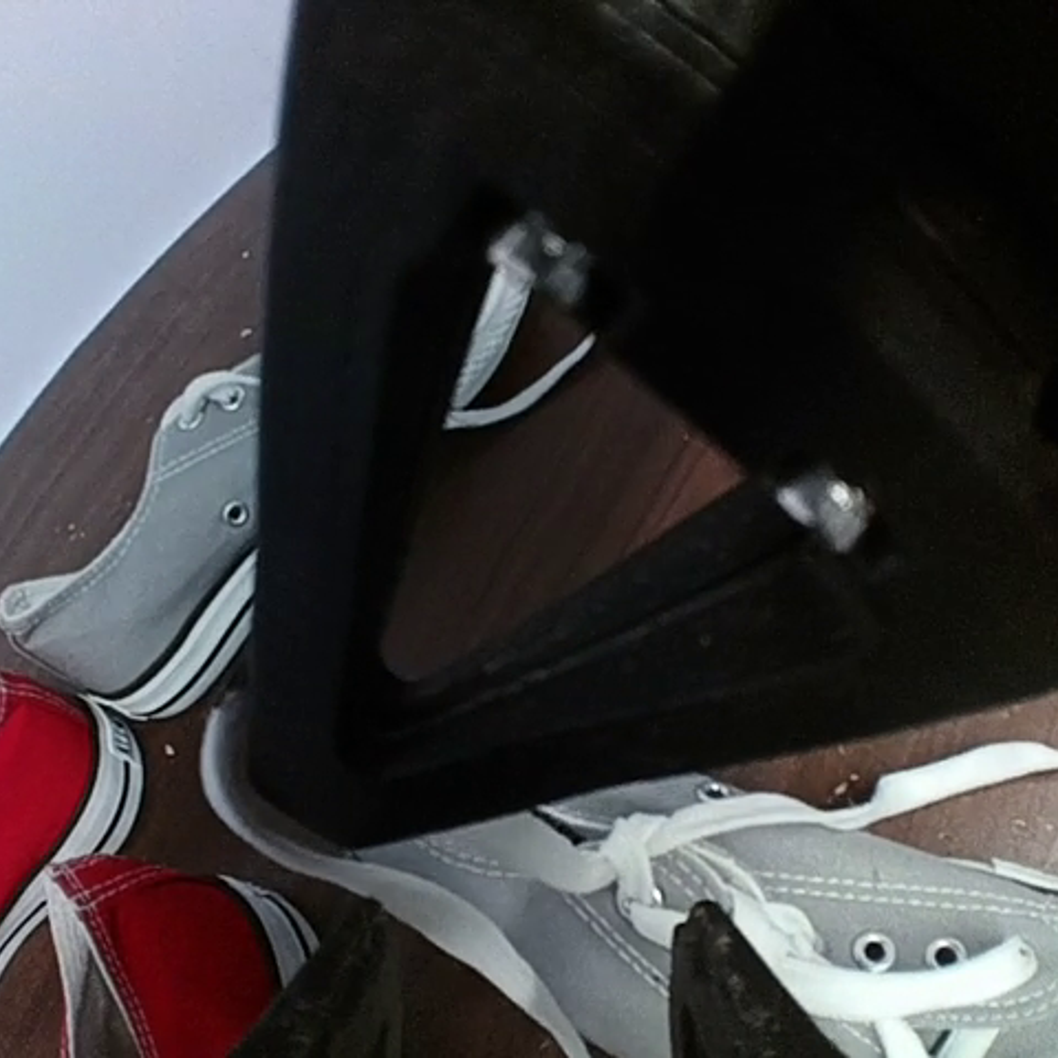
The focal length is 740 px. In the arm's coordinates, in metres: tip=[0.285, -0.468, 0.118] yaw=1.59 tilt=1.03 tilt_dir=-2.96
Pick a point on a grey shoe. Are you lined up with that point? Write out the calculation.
Grey shoe: pixel (915, 953)
Spot straight below the gripper: (597, 949)
Offset right in the image: about 0.064 m
Offset up in the image: about -0.007 m
Image right, in the arm's axes = (cos(yaw), sin(yaw)) = (cos(1.59), sin(1.59)) = (-0.019, 1.000)
Image up, in the arm's axes = (-sin(yaw), cos(yaw)) = (-1.000, -0.019)
Move = offset right * image right + offset up * image up = 0.064 * (-0.019, 1.000) + (-0.007) * (-1.000, -0.019) = (0.006, 0.064) m
Goal = tip + move = (0.285, -0.468) + (0.006, 0.064) = (0.291, -0.404) m
Length of the move = sqrt(0.006^2 + 0.064^2) = 0.064 m
Lined up (within 0.02 m)? 0.064 >= 0.02, so no
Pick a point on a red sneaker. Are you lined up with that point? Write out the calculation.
Red sneaker: pixel (38, 783)
Spot straight below the gripper: (597, 949)
Offset right in the image: about -0.183 m
Offset up in the image: about 0.039 m
Image right, in the arm's axes = (cos(yaw), sin(yaw)) = (cos(1.59), sin(1.59)) = (-0.019, 1.000)
Image up, in the arm's axes = (-sin(yaw), cos(yaw)) = (-1.000, -0.019)
Move = offset right * image right + offset up * image up = -0.183 * (-0.019, 1.000) + 0.039 * (-1.000, -0.019) = (-0.036, -0.184) m
Goal = tip + move = (0.285, -0.468) + (-0.036, -0.184) = (0.249, -0.652) m
Length of the move = sqrt((-0.036)^2 + (-0.184)^2) = 0.187 m
Lined up (within 0.02 m)? 0.187 >= 0.02, so no
